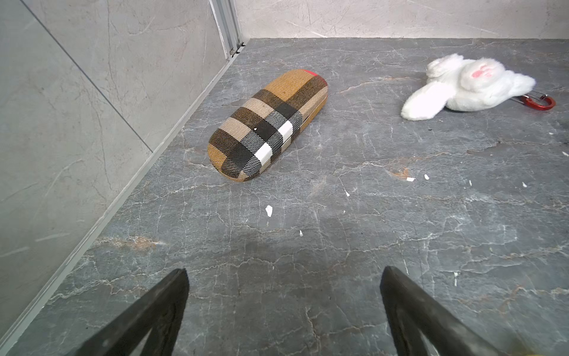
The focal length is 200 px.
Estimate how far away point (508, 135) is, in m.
0.20
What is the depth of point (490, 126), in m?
0.20
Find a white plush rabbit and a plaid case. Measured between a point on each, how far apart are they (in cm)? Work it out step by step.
White plush rabbit: at (467, 84), depth ≈ 19.1 cm
Plaid case: at (249, 140), depth ≈ 18.3 cm
Gap across the image ≈ 21.4 cm
Depth gap = 19.1 − 18.3 = 0.8 cm
Total distance = √(gap across the image² + depth gap²) = √(21.4² + 0.8²) = 21.4 cm
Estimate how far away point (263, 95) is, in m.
0.21
